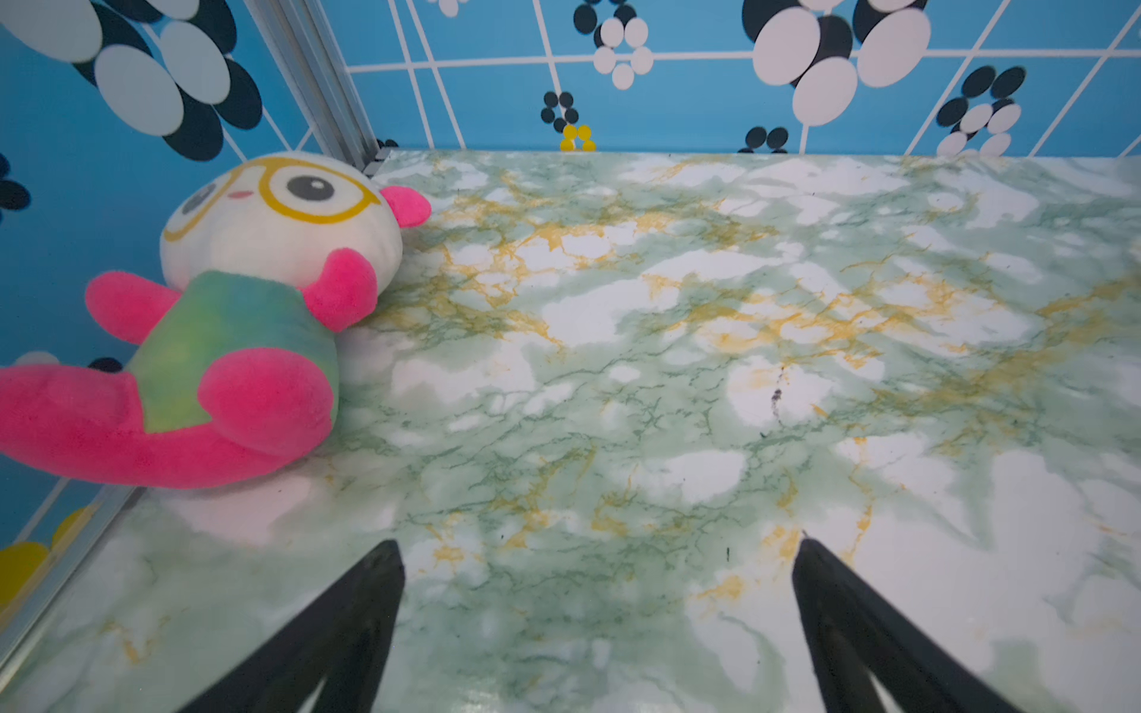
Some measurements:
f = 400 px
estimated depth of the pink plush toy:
14.8 centimeters.
